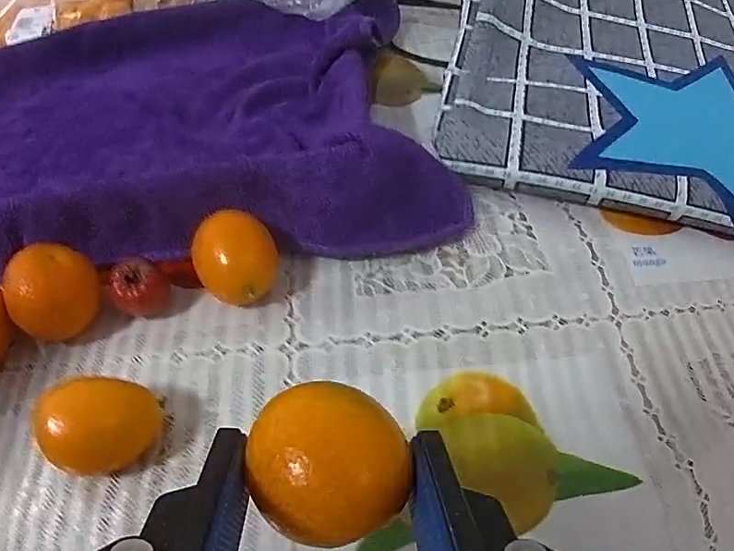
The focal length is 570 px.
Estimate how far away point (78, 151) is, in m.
0.292
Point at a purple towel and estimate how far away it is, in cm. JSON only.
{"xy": [93, 138], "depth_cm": 29.9}
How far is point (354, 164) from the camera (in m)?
0.211
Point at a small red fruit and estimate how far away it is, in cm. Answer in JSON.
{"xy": [139, 287], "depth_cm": 20.5}
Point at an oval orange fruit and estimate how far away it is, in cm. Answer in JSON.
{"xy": [329, 471], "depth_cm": 9.8}
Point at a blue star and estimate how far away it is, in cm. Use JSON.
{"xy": [693, 125], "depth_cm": 24.1}
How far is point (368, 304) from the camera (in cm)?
21.2
